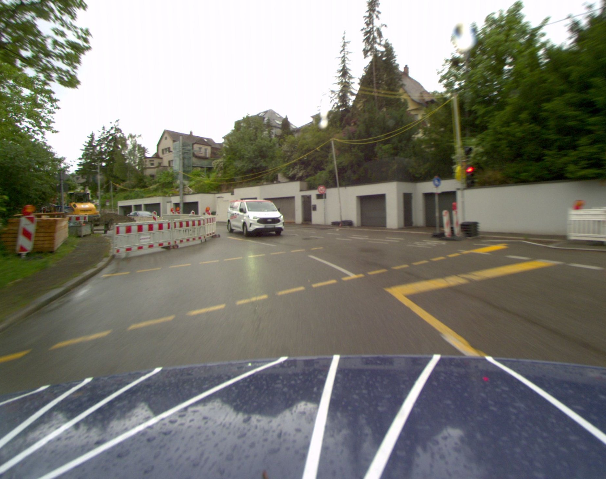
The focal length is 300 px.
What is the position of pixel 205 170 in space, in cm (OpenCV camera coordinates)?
(-1891, -1386, 6026)

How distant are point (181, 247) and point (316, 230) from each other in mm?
8347

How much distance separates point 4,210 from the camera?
44.6 ft

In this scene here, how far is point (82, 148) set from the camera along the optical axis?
69169 millimetres

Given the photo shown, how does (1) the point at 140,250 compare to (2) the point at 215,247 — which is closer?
(1) the point at 140,250

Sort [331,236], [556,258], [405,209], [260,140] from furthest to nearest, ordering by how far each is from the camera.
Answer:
[260,140] → [405,209] → [331,236] → [556,258]

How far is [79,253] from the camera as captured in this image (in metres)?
11.9

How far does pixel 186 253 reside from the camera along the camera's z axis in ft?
38.1

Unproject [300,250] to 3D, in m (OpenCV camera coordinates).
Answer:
(-0.02, 0.37, 11.15)

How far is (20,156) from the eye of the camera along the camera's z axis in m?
13.0

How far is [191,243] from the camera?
1316cm

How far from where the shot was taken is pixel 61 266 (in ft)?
30.8

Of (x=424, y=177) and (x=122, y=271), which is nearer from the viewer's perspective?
(x=122, y=271)

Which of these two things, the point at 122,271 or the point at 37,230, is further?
the point at 37,230

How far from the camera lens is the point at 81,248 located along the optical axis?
12.9 m

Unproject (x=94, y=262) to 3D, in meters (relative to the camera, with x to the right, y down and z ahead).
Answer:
(-6.04, 0.61, 9.66)

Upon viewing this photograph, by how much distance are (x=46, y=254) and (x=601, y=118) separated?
18125mm

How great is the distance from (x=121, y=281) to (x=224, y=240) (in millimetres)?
7385

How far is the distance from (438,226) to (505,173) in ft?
19.1

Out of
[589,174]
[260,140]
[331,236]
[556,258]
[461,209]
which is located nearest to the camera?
[556,258]

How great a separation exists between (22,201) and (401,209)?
61.3ft

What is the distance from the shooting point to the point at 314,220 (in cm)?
2312

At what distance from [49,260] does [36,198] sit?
22.2ft
